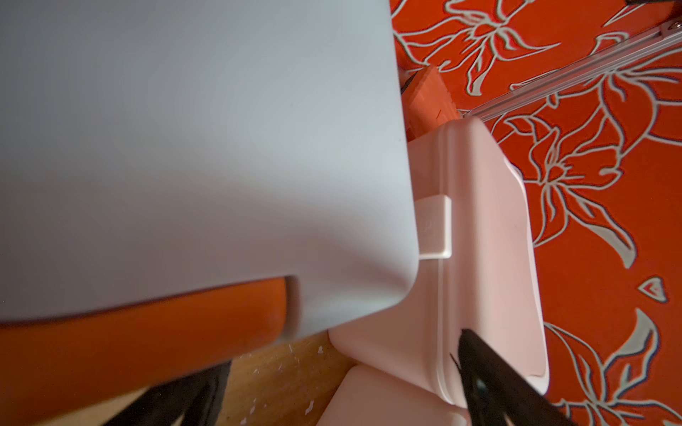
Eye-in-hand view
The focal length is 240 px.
Seen from the camera, the spot at pixel (322, 411) lies further off than the pink kit located at (487, 258) by about 0.06 m.
The distance separating the spot at pixel (481, 288) and the pink kit located at (487, 258) is roughly 0.02 m.
The distance between the camera and the spot at pixel (599, 25) comes out to 0.43 m.
The spot at pixel (379, 374) and the spot at pixel (478, 400) sit about 0.17 m from each other.
Seen from the camera, the spot at pixel (405, 15) lies further off than the spot at pixel (379, 374) by about 0.16 m.
Along the camera's viewing axis, the spot at pixel (502, 366) is 0.07 m out.
